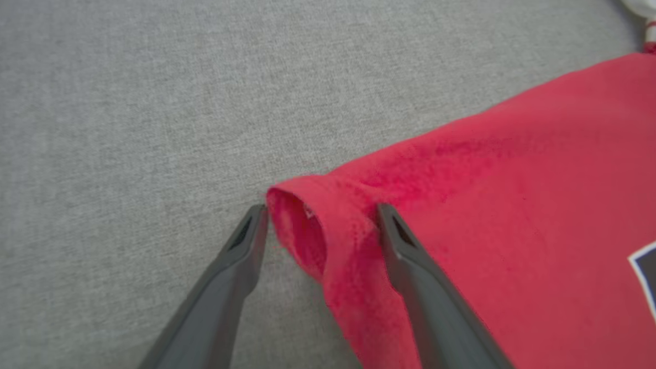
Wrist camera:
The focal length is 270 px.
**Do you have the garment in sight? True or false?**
true

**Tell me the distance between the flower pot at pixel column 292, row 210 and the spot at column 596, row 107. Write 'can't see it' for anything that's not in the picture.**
can't see it

